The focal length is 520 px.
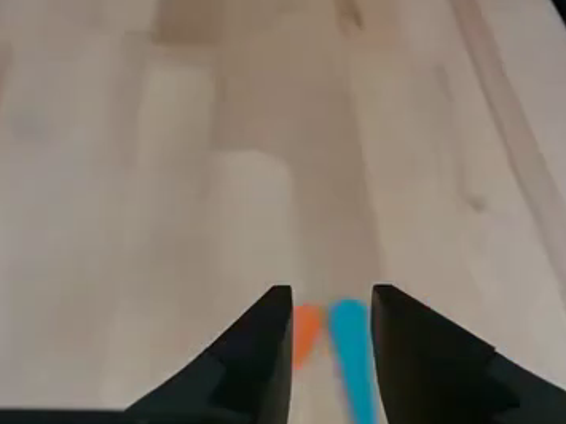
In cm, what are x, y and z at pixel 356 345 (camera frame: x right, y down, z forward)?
(3.6, 6.5, 25.1)

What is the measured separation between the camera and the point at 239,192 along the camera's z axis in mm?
302

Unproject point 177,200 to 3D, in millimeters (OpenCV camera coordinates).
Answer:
(-60, -7, 296)

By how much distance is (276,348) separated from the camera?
0.075m

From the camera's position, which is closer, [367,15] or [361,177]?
[361,177]

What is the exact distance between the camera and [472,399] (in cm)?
6.2

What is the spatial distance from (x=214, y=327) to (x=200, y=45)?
0.215 metres

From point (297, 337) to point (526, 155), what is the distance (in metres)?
0.195

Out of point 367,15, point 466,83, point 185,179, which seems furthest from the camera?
point 367,15

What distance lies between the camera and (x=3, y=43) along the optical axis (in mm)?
362

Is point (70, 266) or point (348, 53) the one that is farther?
point (348, 53)

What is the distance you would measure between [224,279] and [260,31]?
0.207 metres

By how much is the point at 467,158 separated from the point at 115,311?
228 mm

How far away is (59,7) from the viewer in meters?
0.388

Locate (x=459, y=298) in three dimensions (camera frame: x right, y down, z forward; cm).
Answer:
(9.3, 4.6, 27.1)

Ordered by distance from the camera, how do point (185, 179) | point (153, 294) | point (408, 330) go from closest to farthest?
point (408, 330) < point (153, 294) < point (185, 179)

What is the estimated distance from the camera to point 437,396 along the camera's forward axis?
0.233 ft

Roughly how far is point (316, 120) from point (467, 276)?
136 millimetres

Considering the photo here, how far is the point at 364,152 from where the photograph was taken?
0.325m

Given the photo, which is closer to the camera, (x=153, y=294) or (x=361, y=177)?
(x=153, y=294)

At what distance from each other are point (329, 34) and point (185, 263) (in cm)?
21.6

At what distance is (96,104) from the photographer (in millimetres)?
335

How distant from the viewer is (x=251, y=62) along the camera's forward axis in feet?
1.200
